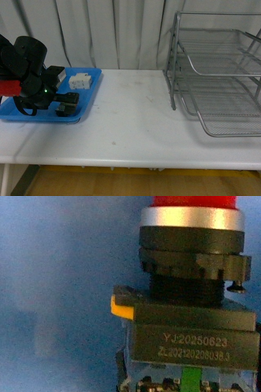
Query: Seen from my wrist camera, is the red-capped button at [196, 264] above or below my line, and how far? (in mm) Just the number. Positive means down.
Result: -27
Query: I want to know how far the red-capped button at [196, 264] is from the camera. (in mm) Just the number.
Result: 79
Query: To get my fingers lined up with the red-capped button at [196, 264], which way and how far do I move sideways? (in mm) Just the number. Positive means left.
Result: -19
